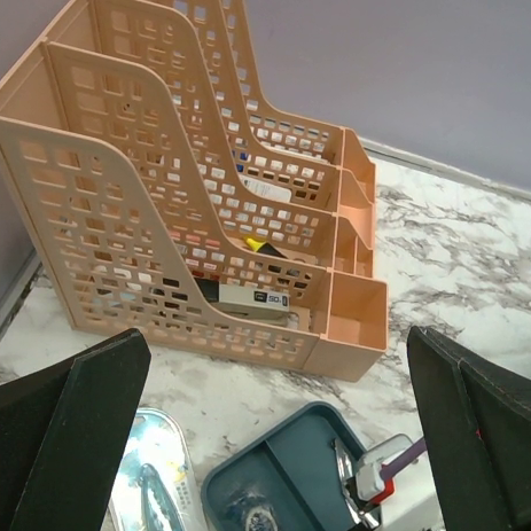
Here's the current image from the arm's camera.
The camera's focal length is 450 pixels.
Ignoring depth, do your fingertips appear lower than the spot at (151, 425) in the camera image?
no
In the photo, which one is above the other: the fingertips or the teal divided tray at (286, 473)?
the fingertips
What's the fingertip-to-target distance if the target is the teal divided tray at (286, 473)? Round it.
33 cm
